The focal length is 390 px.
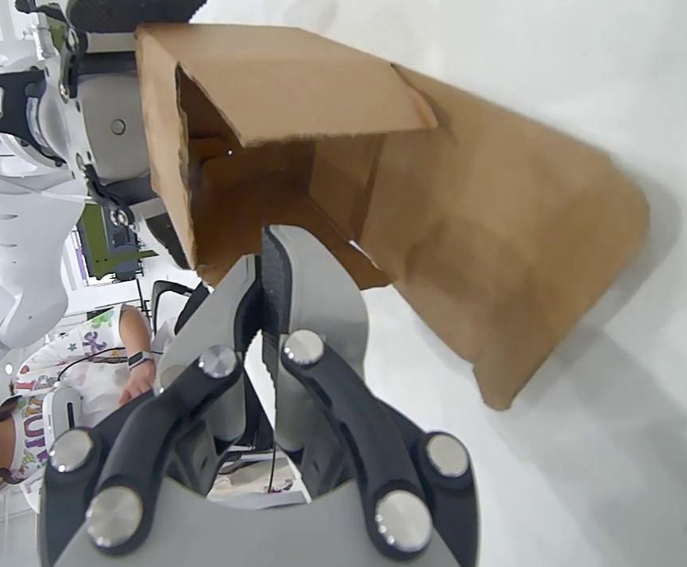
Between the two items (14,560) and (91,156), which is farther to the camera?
(14,560)

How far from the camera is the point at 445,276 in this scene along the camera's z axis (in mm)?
146

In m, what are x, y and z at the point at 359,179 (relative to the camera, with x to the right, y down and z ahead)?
(0.007, -0.047, 0.171)

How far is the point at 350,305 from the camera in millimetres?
96

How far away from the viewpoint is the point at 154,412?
0.224ft

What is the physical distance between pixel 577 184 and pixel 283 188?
0.138m

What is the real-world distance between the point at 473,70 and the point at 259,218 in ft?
0.364

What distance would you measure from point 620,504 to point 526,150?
0.098m

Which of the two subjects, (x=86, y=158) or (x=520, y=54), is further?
(x=86, y=158)

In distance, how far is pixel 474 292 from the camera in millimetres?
136

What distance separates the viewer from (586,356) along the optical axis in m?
0.110

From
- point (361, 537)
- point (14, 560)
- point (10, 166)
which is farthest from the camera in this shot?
point (14, 560)

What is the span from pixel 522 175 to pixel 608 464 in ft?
0.266

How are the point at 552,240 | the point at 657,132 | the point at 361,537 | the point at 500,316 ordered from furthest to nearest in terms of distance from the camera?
the point at 500,316 > the point at 552,240 > the point at 657,132 > the point at 361,537

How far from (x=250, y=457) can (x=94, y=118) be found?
0.831 metres

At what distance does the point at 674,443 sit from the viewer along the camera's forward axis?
0.096m

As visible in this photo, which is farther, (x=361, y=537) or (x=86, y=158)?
(x=86, y=158)

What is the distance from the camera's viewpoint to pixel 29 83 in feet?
0.626

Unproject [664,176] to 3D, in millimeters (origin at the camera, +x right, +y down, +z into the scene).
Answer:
(67, -22, 84)

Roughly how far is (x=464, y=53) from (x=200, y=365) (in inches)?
4.55

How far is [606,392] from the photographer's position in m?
0.108

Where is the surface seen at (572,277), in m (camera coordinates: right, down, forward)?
(0.059, -0.002, 0.106)

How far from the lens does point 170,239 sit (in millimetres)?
189
